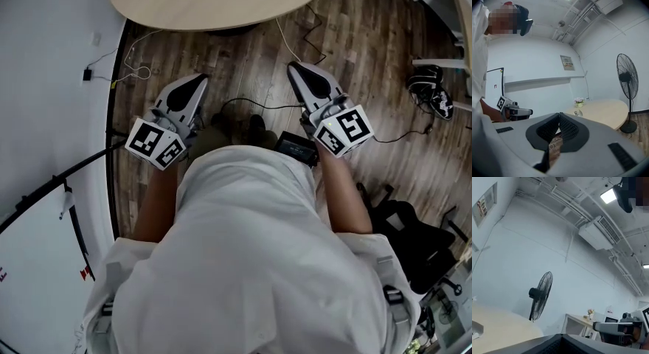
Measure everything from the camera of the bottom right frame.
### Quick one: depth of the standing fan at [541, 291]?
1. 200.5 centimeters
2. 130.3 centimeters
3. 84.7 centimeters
2.

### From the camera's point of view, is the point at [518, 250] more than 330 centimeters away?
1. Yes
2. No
2.

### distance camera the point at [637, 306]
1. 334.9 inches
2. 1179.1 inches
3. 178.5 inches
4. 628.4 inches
3.

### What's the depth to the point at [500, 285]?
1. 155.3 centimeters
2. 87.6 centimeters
1.

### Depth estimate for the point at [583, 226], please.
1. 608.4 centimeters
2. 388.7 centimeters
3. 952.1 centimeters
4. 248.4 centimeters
4.

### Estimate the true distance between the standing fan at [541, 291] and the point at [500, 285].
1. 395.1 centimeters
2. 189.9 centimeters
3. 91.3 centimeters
3.

